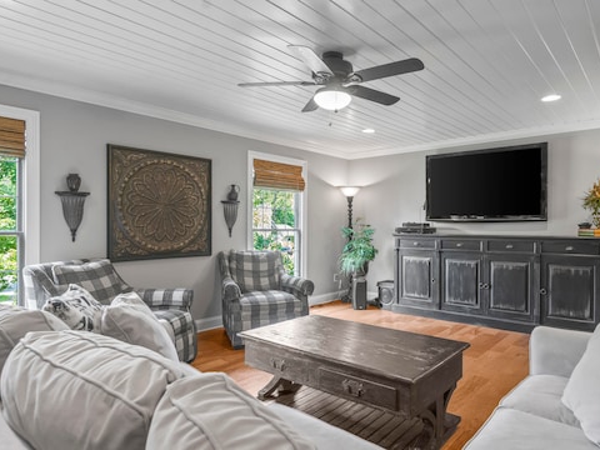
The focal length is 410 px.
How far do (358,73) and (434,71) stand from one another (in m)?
0.86

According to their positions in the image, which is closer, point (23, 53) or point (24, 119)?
point (23, 53)

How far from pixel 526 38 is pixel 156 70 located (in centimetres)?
256

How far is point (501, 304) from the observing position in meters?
4.50

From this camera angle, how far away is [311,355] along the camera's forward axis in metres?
2.33

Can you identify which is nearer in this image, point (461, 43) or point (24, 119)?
point (461, 43)

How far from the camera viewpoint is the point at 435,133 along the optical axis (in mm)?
4933

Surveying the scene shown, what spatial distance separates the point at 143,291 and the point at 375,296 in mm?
3519

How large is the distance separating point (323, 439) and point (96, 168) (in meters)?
3.52

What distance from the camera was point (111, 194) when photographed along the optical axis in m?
3.96

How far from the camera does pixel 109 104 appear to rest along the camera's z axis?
393 cm

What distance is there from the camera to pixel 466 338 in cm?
419

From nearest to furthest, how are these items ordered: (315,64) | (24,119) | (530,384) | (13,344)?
(13,344) → (530,384) → (315,64) → (24,119)

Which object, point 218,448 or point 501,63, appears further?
point 501,63

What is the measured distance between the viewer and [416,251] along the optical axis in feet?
17.1

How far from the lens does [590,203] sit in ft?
13.3

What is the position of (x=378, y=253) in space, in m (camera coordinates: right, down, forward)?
(1.19, 0.43, 6.18)

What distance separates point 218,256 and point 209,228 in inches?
13.3

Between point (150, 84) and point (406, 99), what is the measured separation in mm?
2186

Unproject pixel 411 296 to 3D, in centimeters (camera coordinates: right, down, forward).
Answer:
(146, 93, 525)

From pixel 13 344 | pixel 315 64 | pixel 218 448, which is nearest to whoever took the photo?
pixel 218 448

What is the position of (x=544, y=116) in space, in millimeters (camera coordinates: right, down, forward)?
(2588, -1144, 4173)

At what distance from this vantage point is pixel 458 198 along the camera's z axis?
5.21 m
